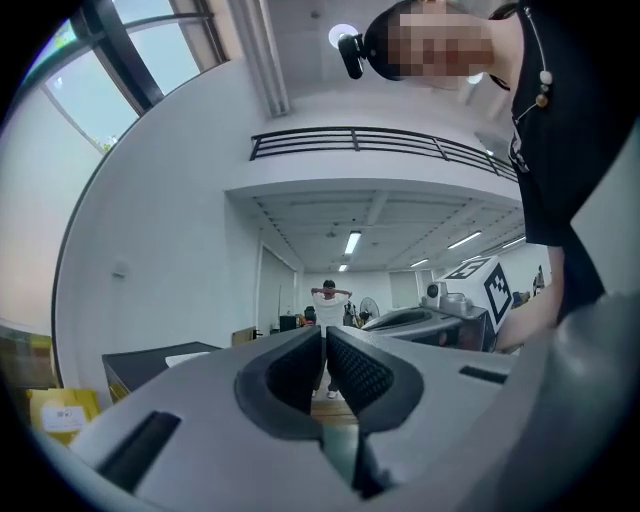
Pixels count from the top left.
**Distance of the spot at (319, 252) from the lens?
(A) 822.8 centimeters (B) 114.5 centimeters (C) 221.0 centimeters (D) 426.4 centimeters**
(D) 426.4 centimeters

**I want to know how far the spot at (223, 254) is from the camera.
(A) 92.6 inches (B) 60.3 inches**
(B) 60.3 inches

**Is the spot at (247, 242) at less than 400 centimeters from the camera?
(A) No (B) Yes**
(B) Yes

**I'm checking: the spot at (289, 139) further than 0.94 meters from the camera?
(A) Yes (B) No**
(A) Yes

